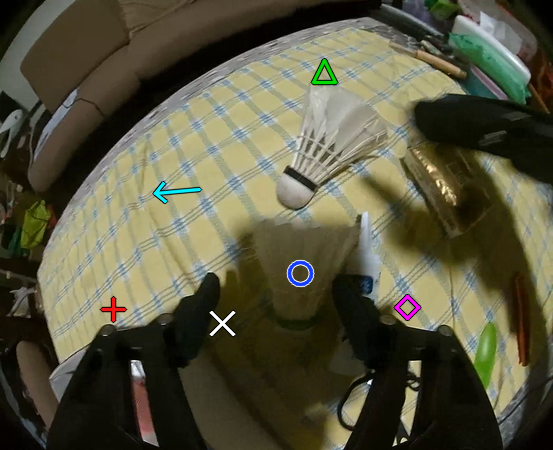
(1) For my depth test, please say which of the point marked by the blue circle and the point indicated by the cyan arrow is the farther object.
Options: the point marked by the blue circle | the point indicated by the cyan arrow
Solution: the point indicated by the cyan arrow
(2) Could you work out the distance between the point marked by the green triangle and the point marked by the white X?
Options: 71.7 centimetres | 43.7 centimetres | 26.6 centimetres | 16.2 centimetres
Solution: 26.6 centimetres
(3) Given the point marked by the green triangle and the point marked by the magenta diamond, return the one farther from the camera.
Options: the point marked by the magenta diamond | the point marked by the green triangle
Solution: the point marked by the green triangle
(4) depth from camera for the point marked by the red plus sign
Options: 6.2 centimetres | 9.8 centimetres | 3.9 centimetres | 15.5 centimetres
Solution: 15.5 centimetres
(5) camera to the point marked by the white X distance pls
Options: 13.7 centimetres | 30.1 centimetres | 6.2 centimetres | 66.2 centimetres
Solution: 13.7 centimetres
